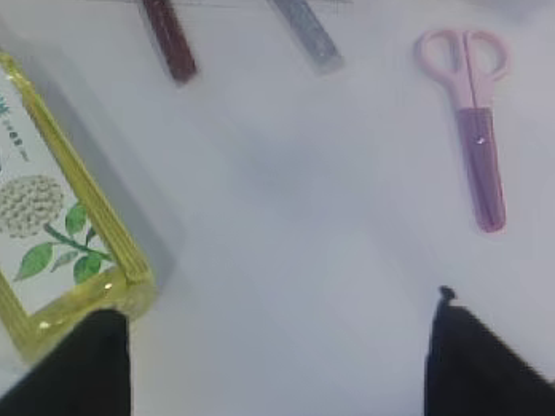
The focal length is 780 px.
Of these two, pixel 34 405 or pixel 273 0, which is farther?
pixel 273 0

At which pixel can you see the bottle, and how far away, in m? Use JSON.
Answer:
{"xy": [2, 176], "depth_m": 0.316}

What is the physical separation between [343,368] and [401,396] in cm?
2.9

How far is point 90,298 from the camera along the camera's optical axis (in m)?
0.305

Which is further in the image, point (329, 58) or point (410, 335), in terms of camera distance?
point (329, 58)

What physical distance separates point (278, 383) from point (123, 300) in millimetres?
86

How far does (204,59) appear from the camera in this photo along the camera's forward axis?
1.376 ft

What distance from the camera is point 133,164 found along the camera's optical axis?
391 mm

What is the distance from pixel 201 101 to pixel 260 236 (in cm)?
8.1

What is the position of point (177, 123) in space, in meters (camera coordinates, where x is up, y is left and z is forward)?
(0.044, 0.052, 0.403)

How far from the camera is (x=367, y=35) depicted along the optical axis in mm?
440

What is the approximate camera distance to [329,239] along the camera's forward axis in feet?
1.281

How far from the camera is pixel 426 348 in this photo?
1.237ft

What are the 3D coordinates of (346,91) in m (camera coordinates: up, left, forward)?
(0.063, -0.038, 0.424)

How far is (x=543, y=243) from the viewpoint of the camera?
0.407m

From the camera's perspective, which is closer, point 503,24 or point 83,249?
point 83,249

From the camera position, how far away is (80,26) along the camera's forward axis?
1.370 ft

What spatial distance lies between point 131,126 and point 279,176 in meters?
0.080
